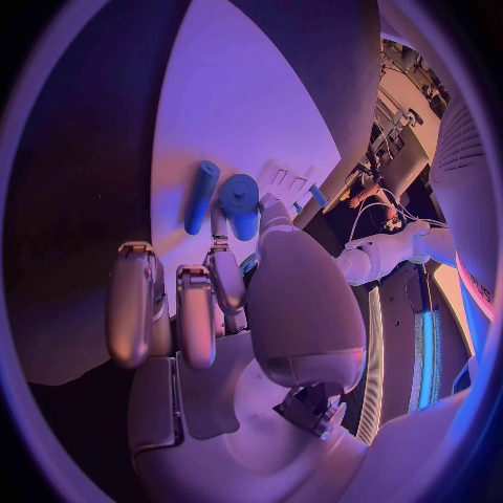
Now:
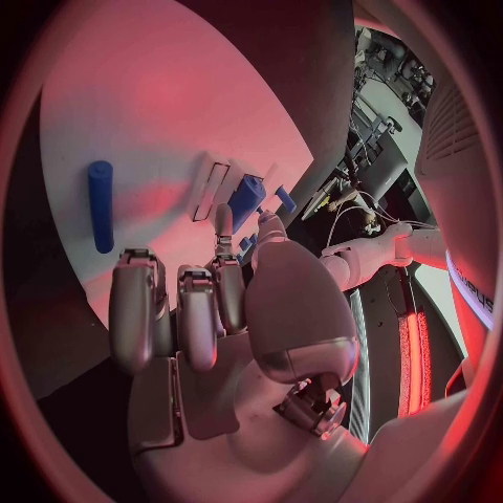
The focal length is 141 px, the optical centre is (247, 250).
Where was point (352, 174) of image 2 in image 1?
[374, 169]
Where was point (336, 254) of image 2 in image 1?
[359, 247]
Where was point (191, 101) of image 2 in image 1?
[270, 122]
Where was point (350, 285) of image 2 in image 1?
[371, 278]
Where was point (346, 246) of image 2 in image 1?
[368, 241]
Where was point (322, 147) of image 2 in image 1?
[348, 147]
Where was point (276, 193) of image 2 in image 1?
[309, 190]
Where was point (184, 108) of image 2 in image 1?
[265, 127]
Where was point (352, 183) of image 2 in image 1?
[374, 178]
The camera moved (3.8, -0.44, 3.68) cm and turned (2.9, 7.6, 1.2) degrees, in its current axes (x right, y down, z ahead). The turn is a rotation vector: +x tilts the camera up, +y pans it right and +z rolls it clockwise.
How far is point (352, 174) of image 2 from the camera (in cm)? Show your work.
In image 1: (374, 169)
Lens distortion: too large to triangulate
Depth ≈ 62.0 cm
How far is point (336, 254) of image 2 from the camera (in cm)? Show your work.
In image 1: (359, 247)
Lens distortion: too large to triangulate
Depth ≈ 34.6 cm
